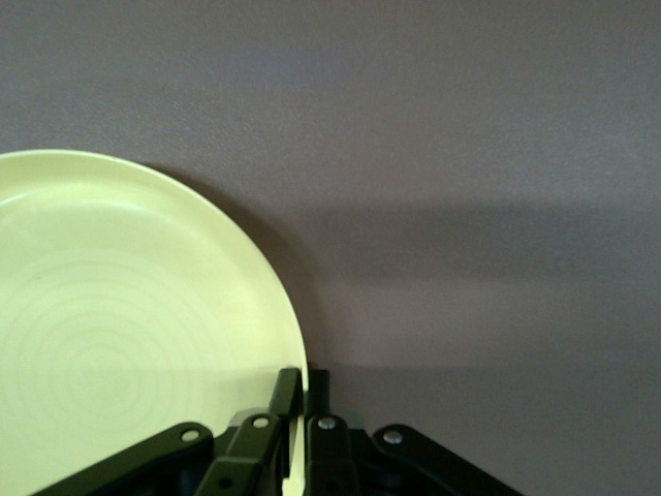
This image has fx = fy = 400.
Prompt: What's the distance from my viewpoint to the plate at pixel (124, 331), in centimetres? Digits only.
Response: 16.0

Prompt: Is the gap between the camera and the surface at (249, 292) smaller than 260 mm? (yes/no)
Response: yes

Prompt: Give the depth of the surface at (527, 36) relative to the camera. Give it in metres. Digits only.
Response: 0.146

